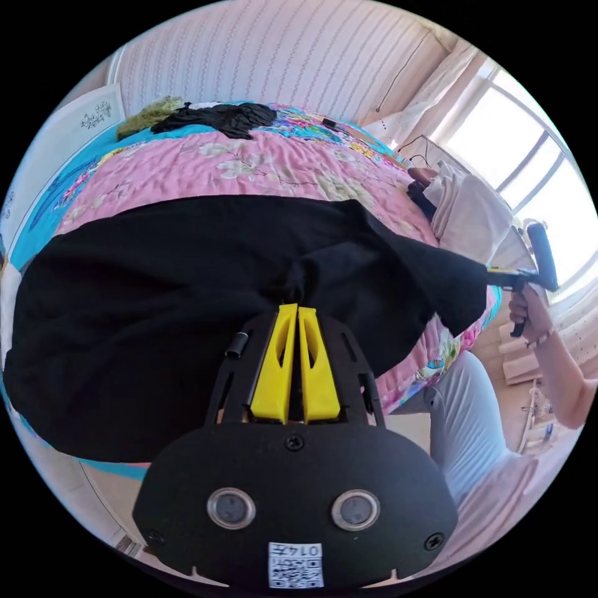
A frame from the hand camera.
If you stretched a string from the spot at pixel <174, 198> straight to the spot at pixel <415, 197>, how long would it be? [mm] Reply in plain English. Close to 1007 mm.
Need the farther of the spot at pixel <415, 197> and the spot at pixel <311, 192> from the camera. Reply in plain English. My answer is the spot at pixel <415, 197>.
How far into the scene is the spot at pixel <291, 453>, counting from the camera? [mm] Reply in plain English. Roughly 43 mm from the viewpoint.
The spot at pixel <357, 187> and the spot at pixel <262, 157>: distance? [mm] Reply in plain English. approx 354 mm
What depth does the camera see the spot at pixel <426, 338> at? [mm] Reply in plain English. Its depth is about 346 mm.
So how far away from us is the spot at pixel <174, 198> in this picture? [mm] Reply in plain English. 294 mm.
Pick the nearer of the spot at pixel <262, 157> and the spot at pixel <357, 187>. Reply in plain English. That would be the spot at pixel <262, 157>.
